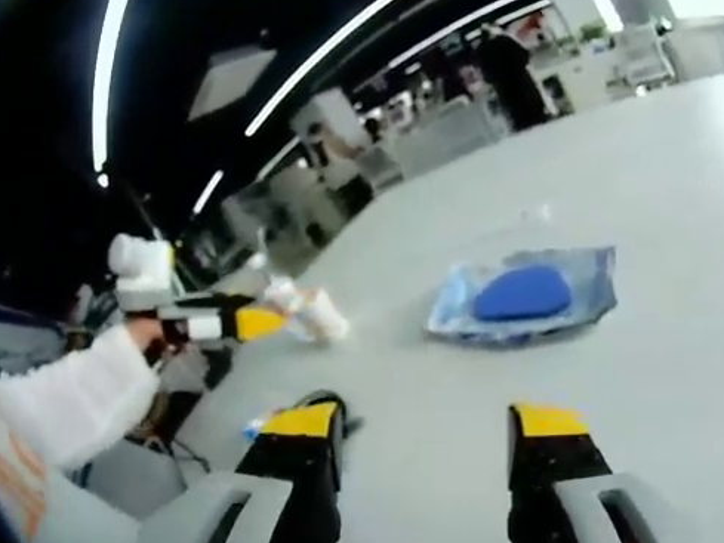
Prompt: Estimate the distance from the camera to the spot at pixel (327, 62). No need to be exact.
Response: 3986 millimetres

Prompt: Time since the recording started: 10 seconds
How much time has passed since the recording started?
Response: 10 seconds

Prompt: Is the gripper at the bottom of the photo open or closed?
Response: The gripper is open.

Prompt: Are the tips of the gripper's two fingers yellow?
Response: Yes, both fingertips are yellow.

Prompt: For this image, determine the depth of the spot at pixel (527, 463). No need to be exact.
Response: 61 millimetres

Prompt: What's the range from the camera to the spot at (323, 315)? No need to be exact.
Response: 471 millimetres

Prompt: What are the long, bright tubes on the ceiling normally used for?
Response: They are normally used to light up the room.

